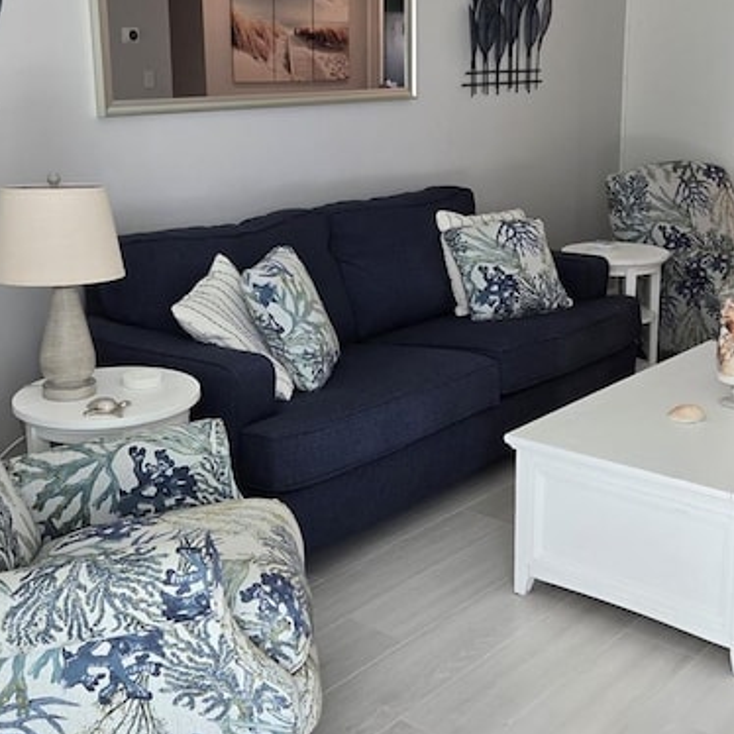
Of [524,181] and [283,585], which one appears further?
[524,181]

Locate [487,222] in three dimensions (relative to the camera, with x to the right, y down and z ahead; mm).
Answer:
(459, -549, 4092)

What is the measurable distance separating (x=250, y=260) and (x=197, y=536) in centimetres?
171

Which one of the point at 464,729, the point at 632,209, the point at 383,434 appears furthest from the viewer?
the point at 632,209

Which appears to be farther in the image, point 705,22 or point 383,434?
point 705,22

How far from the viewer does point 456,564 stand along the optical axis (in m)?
3.18

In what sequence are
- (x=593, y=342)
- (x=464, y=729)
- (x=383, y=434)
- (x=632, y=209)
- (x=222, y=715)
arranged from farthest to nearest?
(x=632, y=209) > (x=593, y=342) > (x=383, y=434) > (x=464, y=729) > (x=222, y=715)

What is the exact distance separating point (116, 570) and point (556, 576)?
1403mm

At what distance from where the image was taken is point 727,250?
496 cm

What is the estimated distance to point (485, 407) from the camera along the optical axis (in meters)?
3.49

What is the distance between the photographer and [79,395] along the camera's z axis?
9.28 ft

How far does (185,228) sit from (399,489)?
112 cm

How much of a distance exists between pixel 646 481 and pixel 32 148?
2.05 metres

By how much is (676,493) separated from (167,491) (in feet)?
3.86

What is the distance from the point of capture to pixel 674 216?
5.00m

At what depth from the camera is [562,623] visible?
9.34ft

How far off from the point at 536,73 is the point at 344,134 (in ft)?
4.40

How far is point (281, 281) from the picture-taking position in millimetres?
3282

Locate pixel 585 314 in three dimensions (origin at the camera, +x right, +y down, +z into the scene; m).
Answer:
(0.81, -0.19, 3.99)

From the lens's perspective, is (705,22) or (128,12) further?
(705,22)

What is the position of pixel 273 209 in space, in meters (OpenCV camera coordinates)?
(-0.35, -0.59, 4.07)

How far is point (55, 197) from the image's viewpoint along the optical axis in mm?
2697

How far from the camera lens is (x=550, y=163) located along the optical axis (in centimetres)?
536
